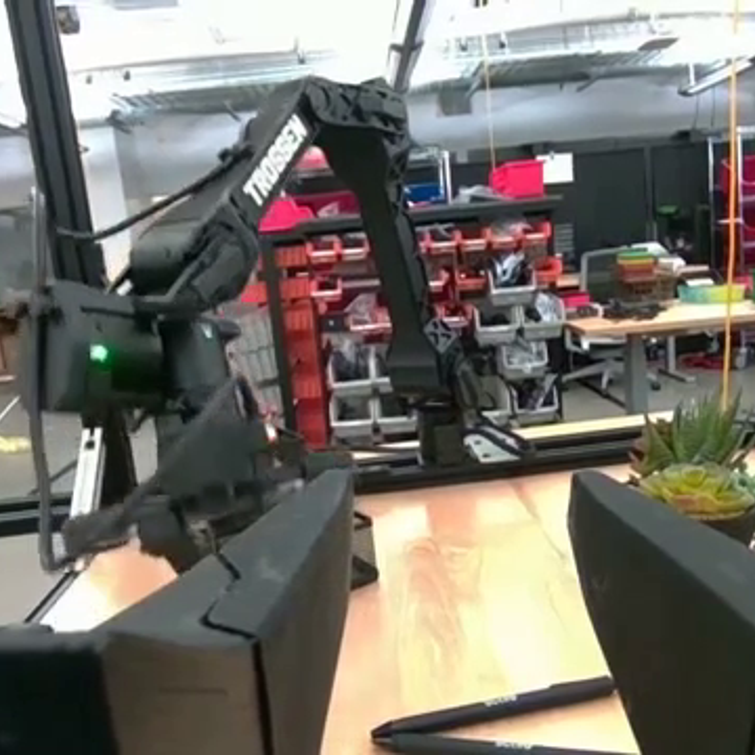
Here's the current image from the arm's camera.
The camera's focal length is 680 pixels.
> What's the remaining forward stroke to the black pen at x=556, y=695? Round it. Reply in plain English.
Along the gripper's pointing direction, the black pen at x=556, y=695 lies ahead of the fingertips by 20 centimeters.
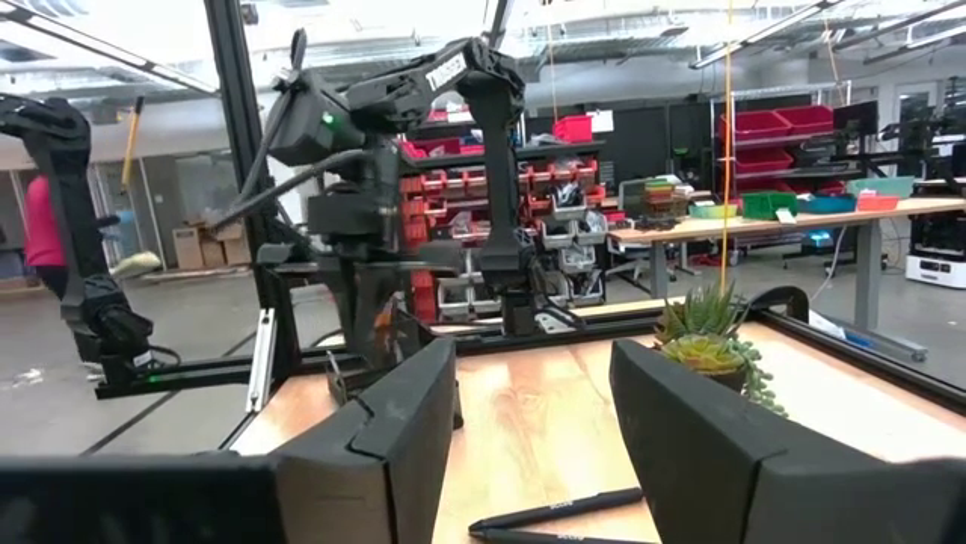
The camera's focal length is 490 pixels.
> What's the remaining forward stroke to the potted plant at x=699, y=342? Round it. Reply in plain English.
Along the gripper's pointing direction, the potted plant at x=699, y=342 lies ahead of the fingertips by 33 centimeters.
